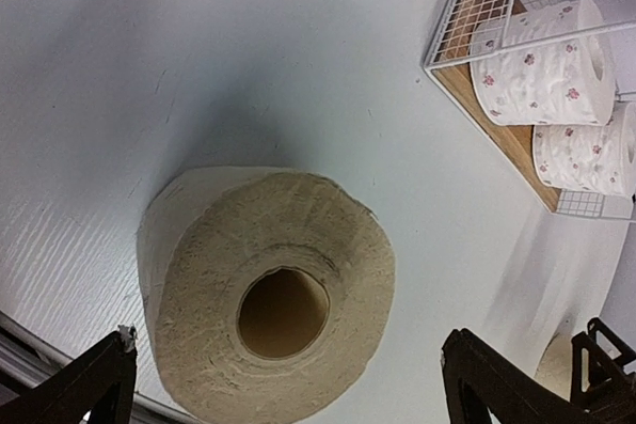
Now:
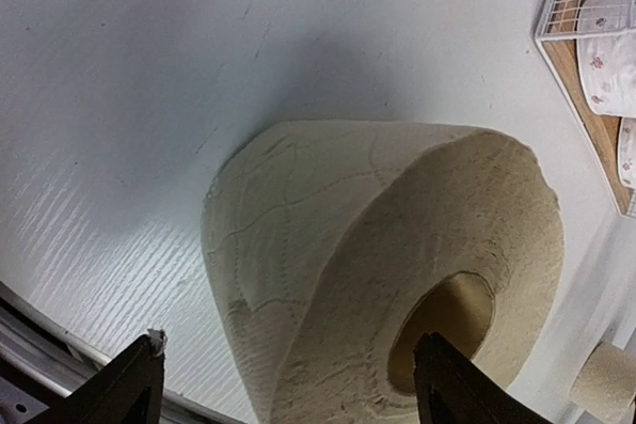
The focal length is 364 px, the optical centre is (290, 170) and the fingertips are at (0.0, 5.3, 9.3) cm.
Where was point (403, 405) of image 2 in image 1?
[263, 366]
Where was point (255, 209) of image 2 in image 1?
[155, 234]
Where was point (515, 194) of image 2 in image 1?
[322, 211]
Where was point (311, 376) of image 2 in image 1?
[179, 334]
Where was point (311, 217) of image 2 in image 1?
[171, 235]
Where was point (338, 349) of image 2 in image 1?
[195, 317]
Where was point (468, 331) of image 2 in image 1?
[317, 314]
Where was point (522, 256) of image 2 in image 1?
[345, 256]
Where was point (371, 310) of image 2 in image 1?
[212, 291]
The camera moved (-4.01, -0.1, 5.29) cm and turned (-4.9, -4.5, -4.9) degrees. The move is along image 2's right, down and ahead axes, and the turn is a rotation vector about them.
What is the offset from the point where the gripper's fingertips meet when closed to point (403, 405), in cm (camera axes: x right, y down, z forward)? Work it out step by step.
In image 1: (263, 366)
Lens distortion: too large to triangulate
Estimated depth ≈ 8.8 cm
Right of the camera ≈ 3.3 cm
Down from the camera ≈ 6.9 cm
From the fingertips = (right, down, depth) − fingertips = (3.3, 6.9, 8.8) − (0.0, 5.3, 9.3) = (3.3, 1.6, -0.5) cm
Is that point where the fingertips would close? maybe
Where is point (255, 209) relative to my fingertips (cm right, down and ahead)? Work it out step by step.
In image 1: (155, 234)
Lens distortion: too large to triangulate
Estimated depth ≈ 11.3 cm
Right of the camera = (x − centre x) × depth / focal length = (255 − 290) × 11.3 / 364 = -1.1 cm
Down from the camera = (y − centre y) × depth / focal length = (209 − 170) × 11.3 / 364 = 1.2 cm
From the fingertips = (right, down, depth) − fingertips = (-1.1, 1.2, 11.3) − (0.0, 5.3, 9.3) = (-1.1, -4.1, 2.0) cm
Is that point where the fingertips would close? no
